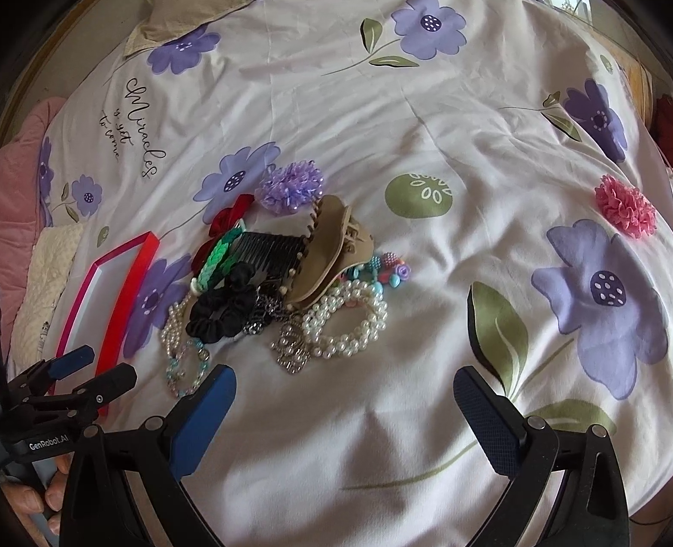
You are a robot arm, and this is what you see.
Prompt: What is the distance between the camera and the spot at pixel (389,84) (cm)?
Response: 39.2 cm

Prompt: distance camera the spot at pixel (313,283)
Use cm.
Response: 19.4 cm

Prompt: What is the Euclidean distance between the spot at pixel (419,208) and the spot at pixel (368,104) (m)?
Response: 0.284 m

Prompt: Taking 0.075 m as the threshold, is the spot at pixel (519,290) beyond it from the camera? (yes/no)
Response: yes

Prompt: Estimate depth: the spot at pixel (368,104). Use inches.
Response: 15.5 in

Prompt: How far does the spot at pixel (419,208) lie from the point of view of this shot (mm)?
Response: 236 mm

